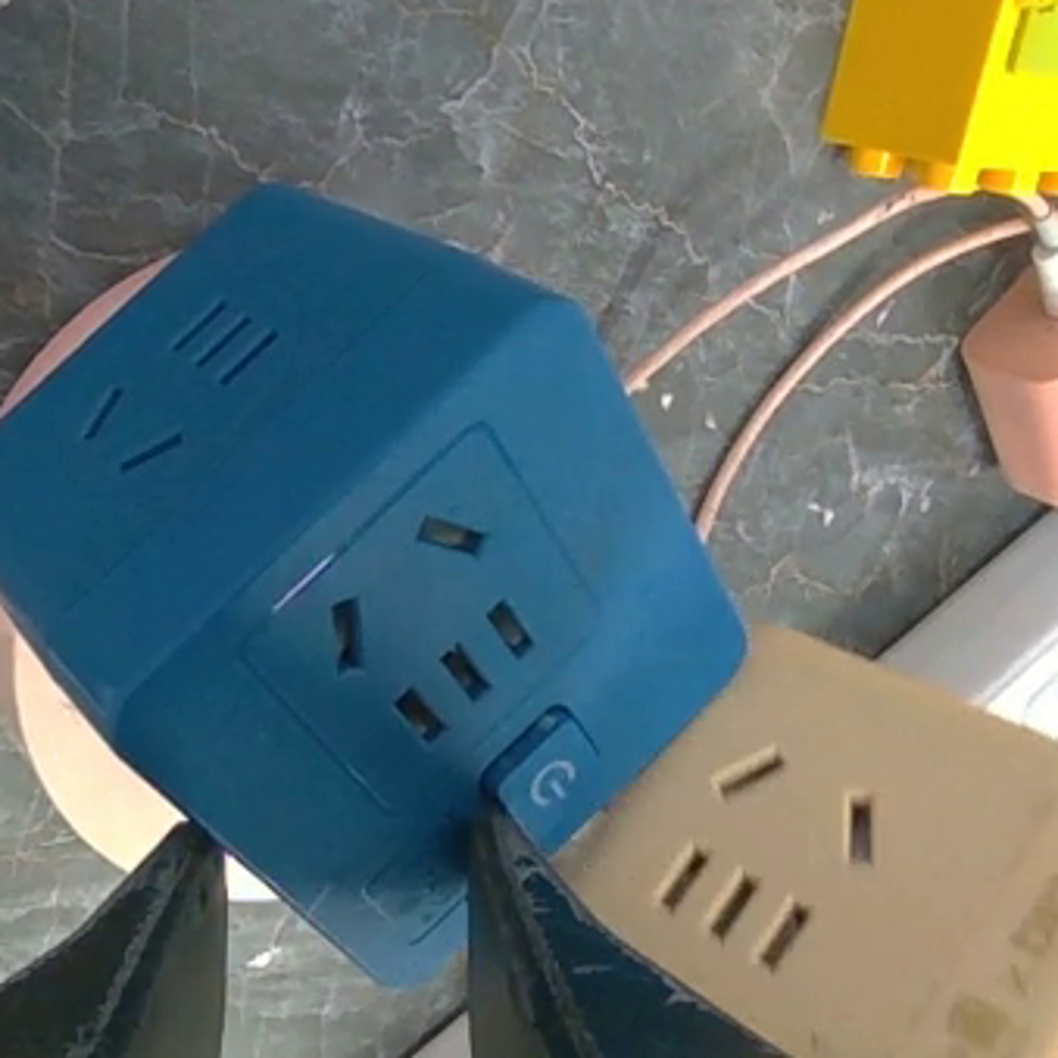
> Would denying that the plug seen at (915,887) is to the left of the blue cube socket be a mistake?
No.
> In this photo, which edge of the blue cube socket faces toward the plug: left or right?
Right.
